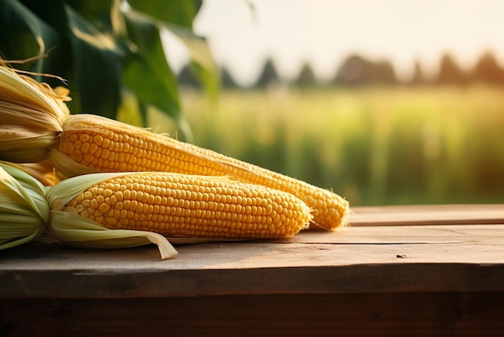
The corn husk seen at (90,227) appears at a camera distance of 49.9 cm.
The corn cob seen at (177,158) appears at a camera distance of 56.7 cm.
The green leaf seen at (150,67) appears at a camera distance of 75.3 cm.
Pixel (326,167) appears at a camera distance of 109.1 cm.
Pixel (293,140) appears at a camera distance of 108.8 cm.
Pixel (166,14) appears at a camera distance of 78.4 cm.
